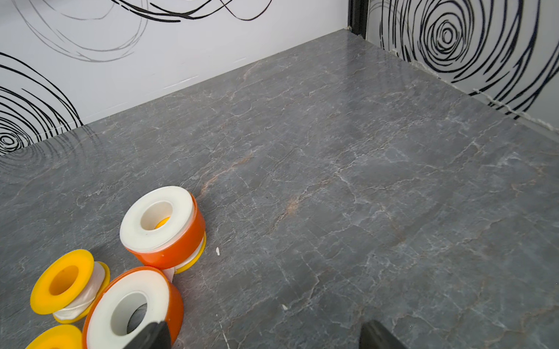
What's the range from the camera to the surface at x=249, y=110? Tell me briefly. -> The surface at x=249, y=110 sits about 15.7 inches away.
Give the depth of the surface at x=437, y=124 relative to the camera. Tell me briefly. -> I'd say 11.8 inches.
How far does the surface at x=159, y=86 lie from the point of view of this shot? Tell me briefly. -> Its depth is about 20.1 inches.
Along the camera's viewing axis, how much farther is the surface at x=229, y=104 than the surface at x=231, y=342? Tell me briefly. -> By about 9.6 inches.
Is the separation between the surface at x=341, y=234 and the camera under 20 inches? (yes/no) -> yes
